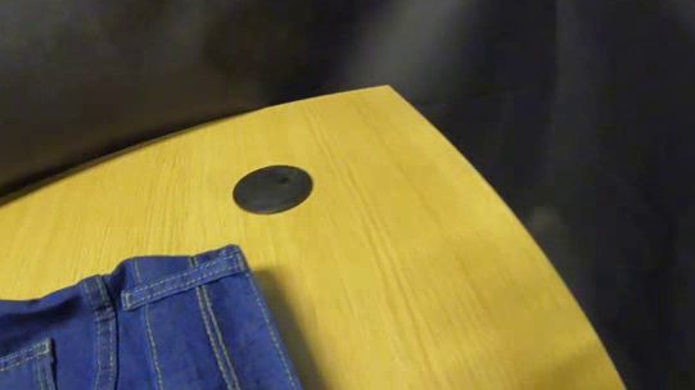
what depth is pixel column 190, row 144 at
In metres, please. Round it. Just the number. 0.35
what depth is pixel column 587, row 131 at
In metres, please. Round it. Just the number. 0.35
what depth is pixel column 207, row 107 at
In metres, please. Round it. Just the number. 0.37
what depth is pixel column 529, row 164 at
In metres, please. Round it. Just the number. 0.39
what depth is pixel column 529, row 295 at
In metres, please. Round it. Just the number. 0.21
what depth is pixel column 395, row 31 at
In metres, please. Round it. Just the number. 0.36
